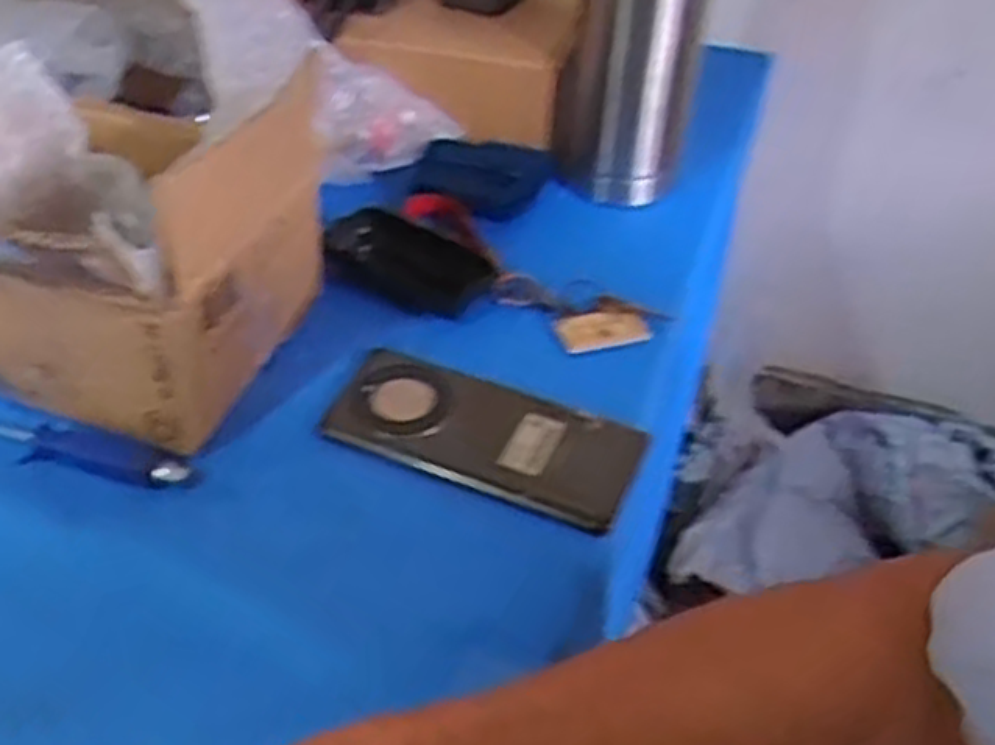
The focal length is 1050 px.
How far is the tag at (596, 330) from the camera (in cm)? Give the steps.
Edges: (557, 338), (648, 322)
Physical span across the view ≈ 5.5 cm
Span in the image = sqrt((648 - 557)^2 + (338 - 322)^2) = 92 px
Distance = focal length * physical span / span in the image = 1050 * 5.5 / 92 = 62.8 cm
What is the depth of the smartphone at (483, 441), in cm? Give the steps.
Edges: (343, 388), (628, 490)
Physical span across the view ≈ 16.3 cm
Span in the image = sqrt((628 - 343)^2 + (490 - 388)^2) = 303 px
Distance = focal length * physical span / span in the image = 1050 * 16.3 / 303 = 56.5 cm
